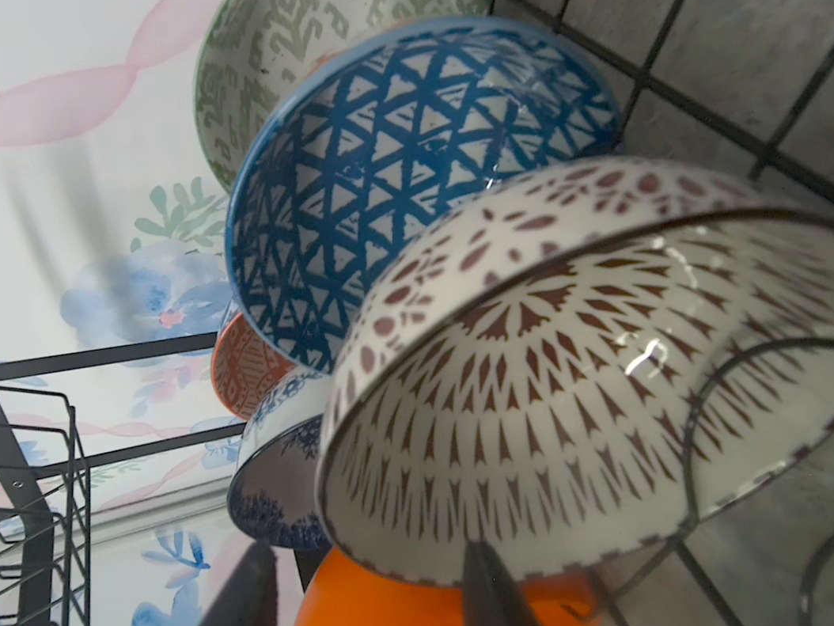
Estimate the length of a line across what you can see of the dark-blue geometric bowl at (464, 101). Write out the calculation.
Real size ~ 10.2 cm
Opposite edges: (235, 290), (556, 37)
Size in the image = sqrt((556 - 235)**2 + (290 - 37)**2) = 409 px
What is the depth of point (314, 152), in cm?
18.0
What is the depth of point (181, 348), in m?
0.320
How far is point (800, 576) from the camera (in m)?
0.132
